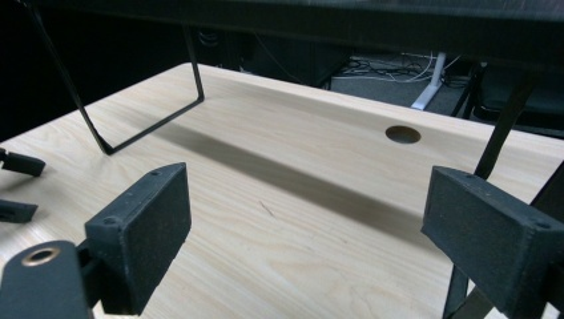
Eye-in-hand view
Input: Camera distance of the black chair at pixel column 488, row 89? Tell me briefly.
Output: Roughly 37in.
